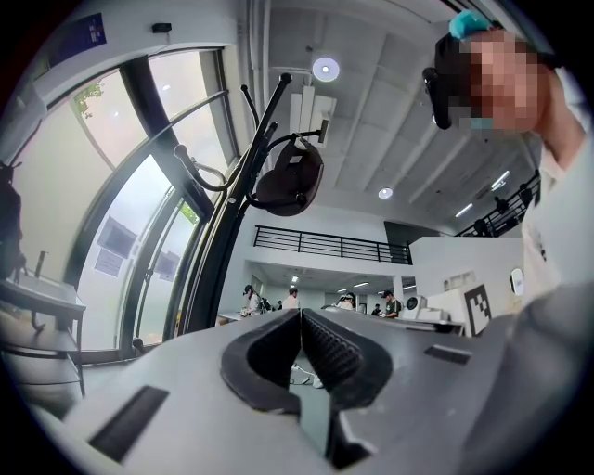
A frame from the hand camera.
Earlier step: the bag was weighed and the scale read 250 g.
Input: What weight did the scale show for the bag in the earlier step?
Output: The scale showed 250 g.
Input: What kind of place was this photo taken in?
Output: A large indoor workspace with a high ceiling
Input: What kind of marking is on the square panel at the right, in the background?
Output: A black and white fiducial-style pattern
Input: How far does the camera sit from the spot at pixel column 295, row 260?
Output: 423 centimeters.
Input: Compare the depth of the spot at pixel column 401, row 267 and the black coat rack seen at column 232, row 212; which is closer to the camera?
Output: The black coat rack seen at column 232, row 212.
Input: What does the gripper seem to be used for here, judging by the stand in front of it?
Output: Hanging or retrieving a bag
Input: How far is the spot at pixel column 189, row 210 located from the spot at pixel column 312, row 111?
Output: 337 centimeters.
